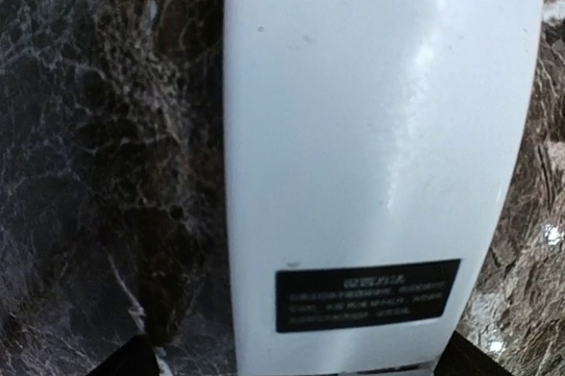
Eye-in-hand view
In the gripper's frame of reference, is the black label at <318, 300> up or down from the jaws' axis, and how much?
38 millimetres up in the wrist view.
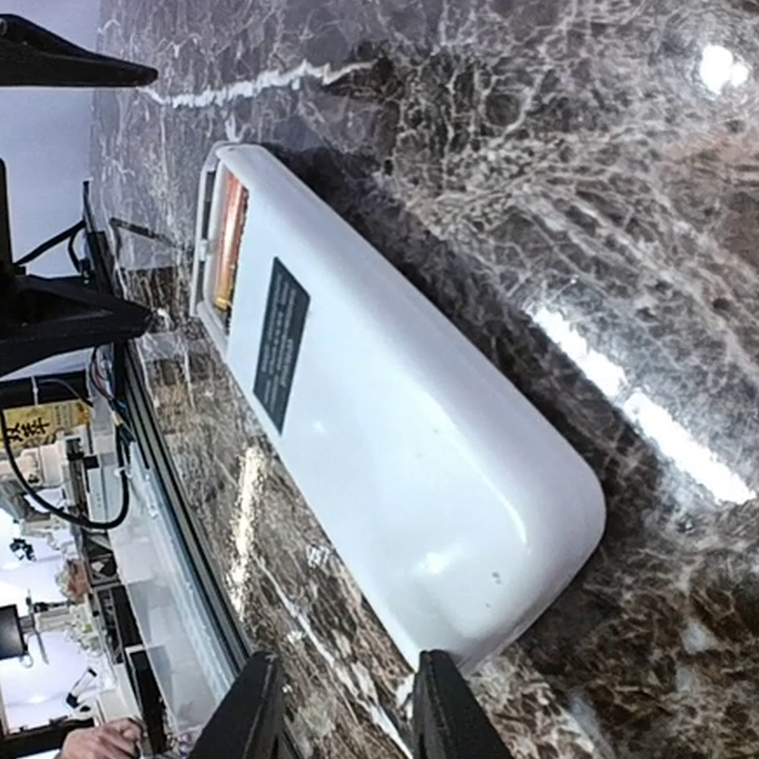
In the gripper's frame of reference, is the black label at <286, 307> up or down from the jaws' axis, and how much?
47 millimetres up in the wrist view.
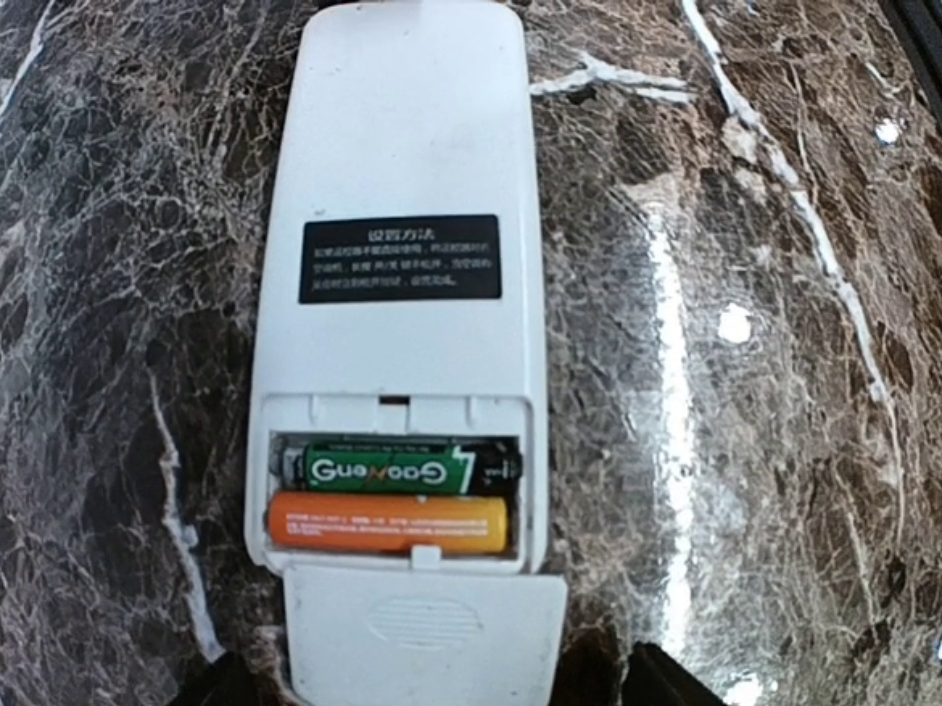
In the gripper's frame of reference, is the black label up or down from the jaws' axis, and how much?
69 millimetres up in the wrist view.
